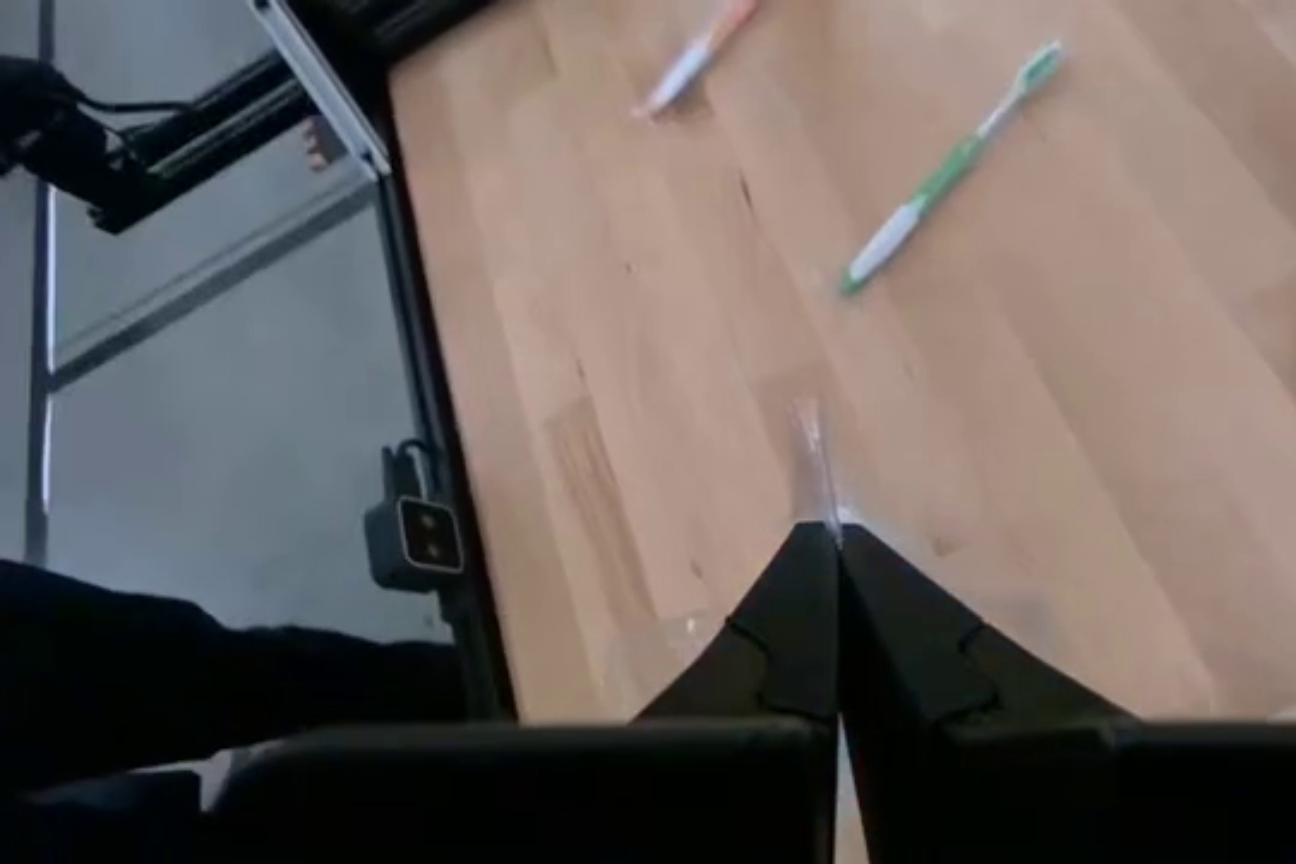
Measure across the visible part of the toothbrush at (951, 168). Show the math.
Real size: about 18.7 cm
Opposite edges: (842, 293), (1061, 44)
Size in the image = sqrt((1061 - 842)^2 + (293 - 44)^2) = 332 px
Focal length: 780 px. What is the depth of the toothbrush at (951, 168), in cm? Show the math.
Depth = focal length * real size / size in the image = 780 * 18.7 / 332 = 43.9 cm
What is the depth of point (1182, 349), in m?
0.38
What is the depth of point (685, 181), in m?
0.51
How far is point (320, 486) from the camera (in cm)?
163.3
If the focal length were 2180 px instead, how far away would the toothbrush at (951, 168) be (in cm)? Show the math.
Depth = focal length * real size / size in the image = 2180 * 18.7 / 332 = 122.8 cm
